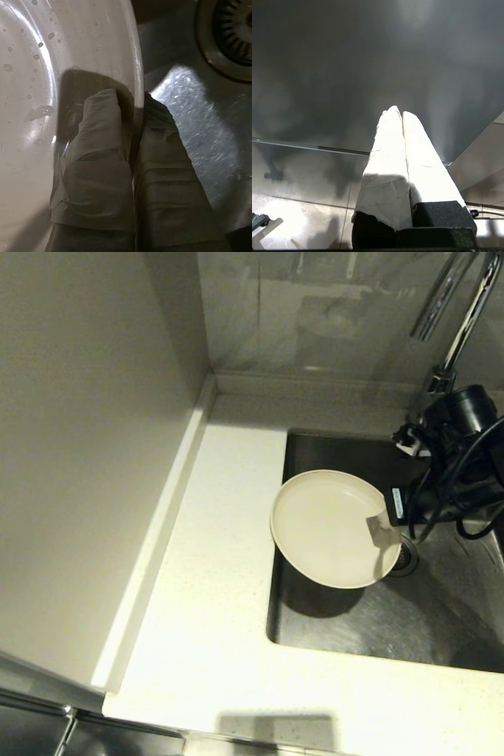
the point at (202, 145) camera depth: 32.7 cm.
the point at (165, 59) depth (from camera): 30.2 cm.
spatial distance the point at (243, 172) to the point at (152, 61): 14.9 cm.
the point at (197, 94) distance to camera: 31.1 cm.
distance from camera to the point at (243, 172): 33.5 cm.
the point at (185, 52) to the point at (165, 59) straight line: 1.9 cm.
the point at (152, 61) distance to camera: 30.3 cm.
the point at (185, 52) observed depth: 29.9 cm.
